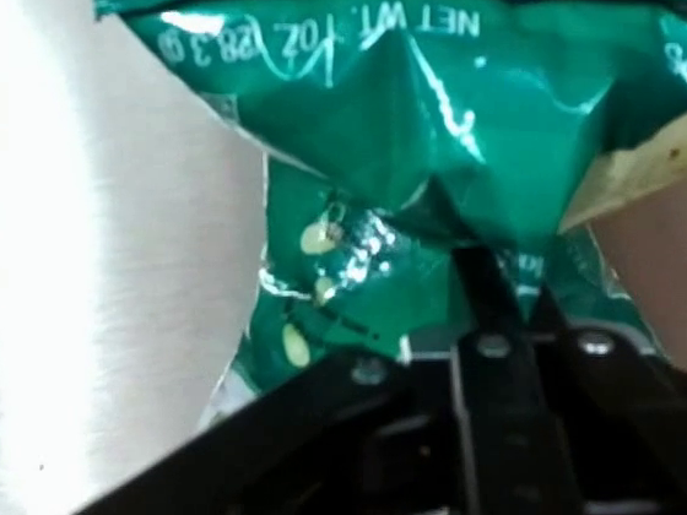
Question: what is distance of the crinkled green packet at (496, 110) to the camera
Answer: 13.5 cm

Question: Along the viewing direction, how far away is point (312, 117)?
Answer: 13.9 cm

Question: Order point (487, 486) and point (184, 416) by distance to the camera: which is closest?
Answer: Point (487, 486)

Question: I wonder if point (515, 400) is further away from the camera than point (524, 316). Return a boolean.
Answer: False

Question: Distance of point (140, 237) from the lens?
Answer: 22.0 cm

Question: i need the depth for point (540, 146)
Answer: 13.5 cm

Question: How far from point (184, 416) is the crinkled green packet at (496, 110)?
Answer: 13.2 cm

